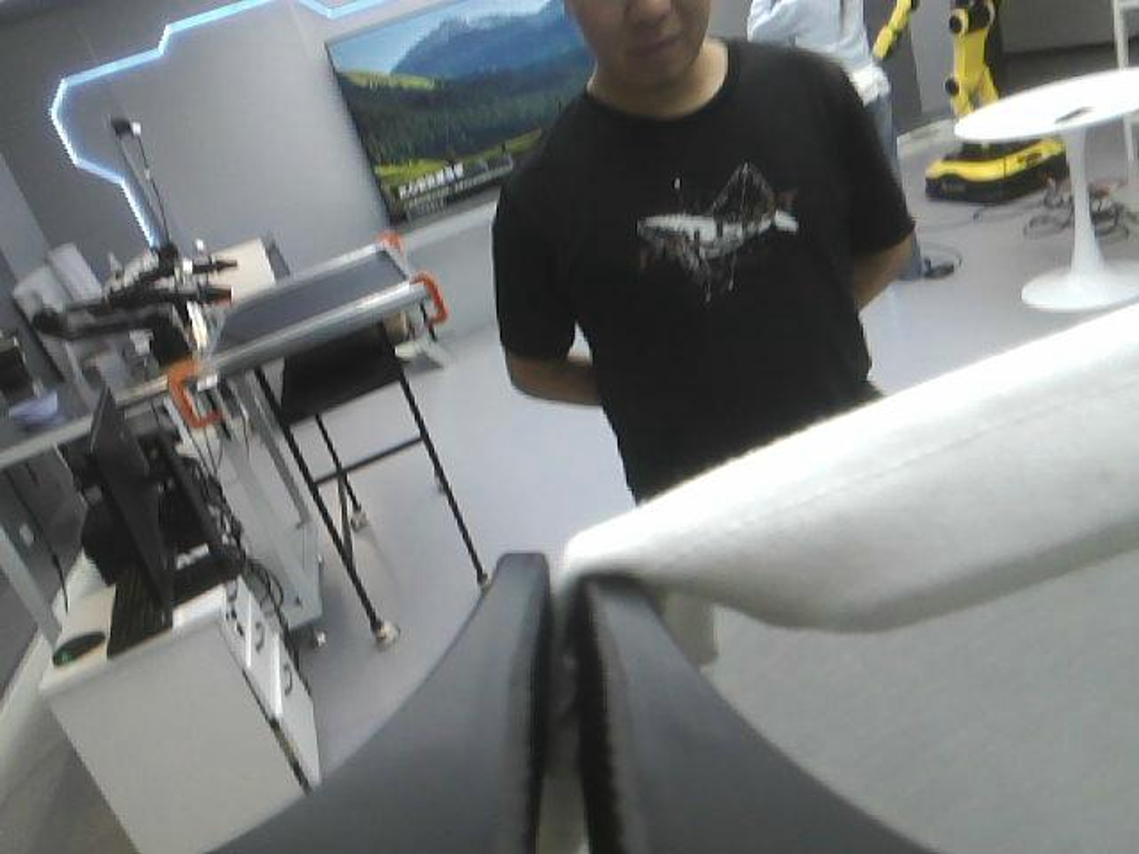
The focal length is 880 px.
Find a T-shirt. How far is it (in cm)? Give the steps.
Location: (694, 239)
Edge pixels: (503, 345), (891, 171)
Apparent size = √((891 − 503)² + (345 − 171)²) = 425 px
True size ≈ 48.6 cm
Depth = focal length × true size / apparent size = 880 × 48.6 / 425 = 100.6 cm
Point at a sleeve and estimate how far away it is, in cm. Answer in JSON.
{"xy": [536, 319], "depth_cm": 103.8}
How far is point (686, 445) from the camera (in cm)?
104.8
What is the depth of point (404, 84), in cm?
450.4
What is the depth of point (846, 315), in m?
1.000
